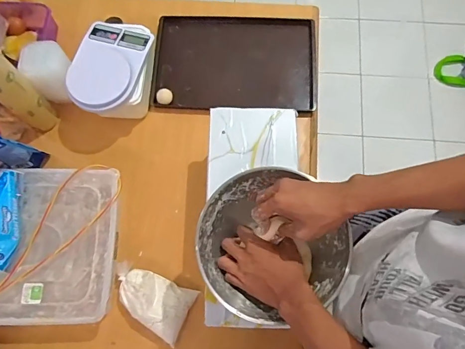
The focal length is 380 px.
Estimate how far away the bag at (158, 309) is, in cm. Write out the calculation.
Endpoints: (116, 265), (194, 302)
Actual size ≈ 15.9 cm
Apparent size = √((194 − 116)² + (302 − 265)²) = 86 px
Depth = focal length × actual size / apparent size = 380 × 15.9 / 86 = 70.3 cm
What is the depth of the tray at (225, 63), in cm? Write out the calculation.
Endpoints: (154, 62), (316, 64)
Actual size ≈ 37.3 cm
Apparent size = √((316 − 154)² + (64 − 62)²) = 162 px
Depth = focal length × actual size / apparent size = 380 × 37.3 / 162 = 87.5 cm
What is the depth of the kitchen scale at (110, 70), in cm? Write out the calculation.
Endpoints: (104, 22), (104, 115)
Actual size ≈ 18.6 cm
Apparent size = 115 − 22 = 93 px
Depth = focal length × actual size / apparent size = 380 × 18.6 / 93 = 76.0 cm
